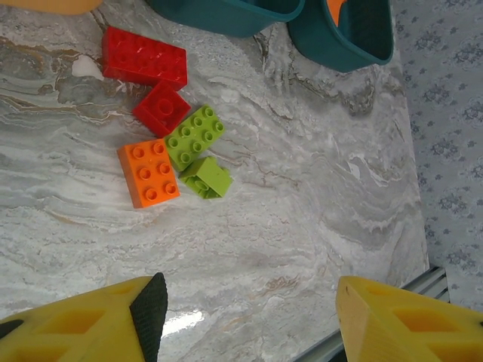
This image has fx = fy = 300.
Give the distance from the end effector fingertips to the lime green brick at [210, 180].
Distance from the fingertips to the lime green brick at [210, 180]: 6.1 in.
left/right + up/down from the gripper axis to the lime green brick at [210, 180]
You'd move 1.2 in left and 1.2 in down.
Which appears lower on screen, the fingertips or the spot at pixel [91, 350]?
In the photo, the spot at pixel [91, 350] appears lower than the fingertips.
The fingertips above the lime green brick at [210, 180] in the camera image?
No.
